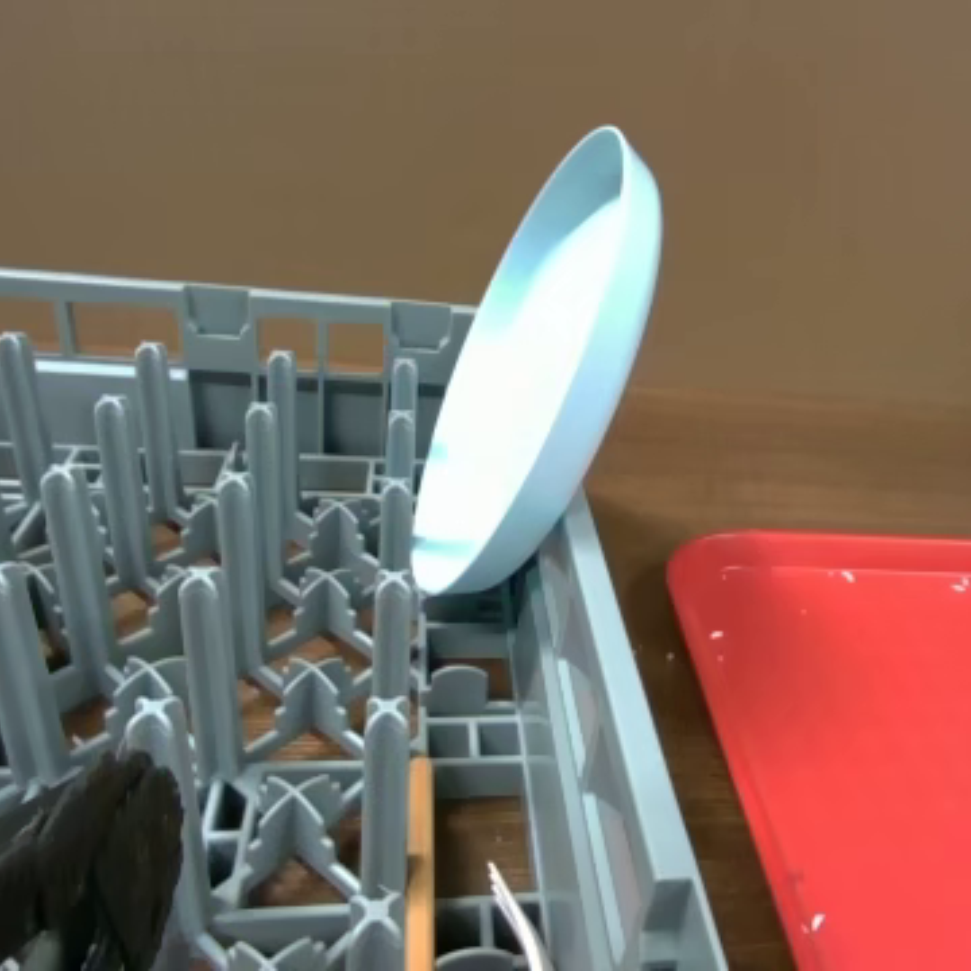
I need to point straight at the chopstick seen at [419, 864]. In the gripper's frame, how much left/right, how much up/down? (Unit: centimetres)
left 4.9 cm / down 12.6 cm
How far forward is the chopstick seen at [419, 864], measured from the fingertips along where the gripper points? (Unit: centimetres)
9.9 cm
